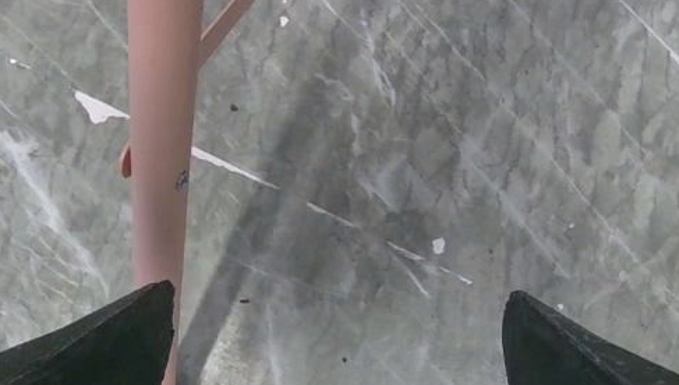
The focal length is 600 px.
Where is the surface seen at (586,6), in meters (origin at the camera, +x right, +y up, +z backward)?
(0.113, 0.085, -0.277)

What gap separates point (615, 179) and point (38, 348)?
24.5 centimetres

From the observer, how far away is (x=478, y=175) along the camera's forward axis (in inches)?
10.59

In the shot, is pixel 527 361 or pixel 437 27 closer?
pixel 527 361

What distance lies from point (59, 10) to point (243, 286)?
0.484ft

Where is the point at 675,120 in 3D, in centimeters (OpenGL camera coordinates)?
(15.4, 3.3, -27.1)

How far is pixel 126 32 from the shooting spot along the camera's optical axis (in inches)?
10.83

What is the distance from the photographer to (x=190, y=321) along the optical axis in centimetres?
26.3

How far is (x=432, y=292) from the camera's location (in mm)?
264

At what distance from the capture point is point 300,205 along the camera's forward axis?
26.8cm

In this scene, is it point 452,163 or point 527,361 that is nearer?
point 527,361

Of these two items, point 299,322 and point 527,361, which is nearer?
point 527,361

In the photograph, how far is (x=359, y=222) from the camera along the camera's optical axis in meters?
0.267

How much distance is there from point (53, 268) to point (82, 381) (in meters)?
0.182

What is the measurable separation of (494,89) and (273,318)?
14.2 centimetres

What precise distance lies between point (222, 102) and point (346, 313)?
0.108 m

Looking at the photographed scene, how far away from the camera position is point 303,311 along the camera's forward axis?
0.263m

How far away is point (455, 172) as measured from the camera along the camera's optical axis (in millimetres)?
269

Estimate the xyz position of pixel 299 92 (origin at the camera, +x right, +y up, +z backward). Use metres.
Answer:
(-0.018, 0.044, -0.273)

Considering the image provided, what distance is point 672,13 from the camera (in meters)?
0.276

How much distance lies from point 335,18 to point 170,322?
17.2cm
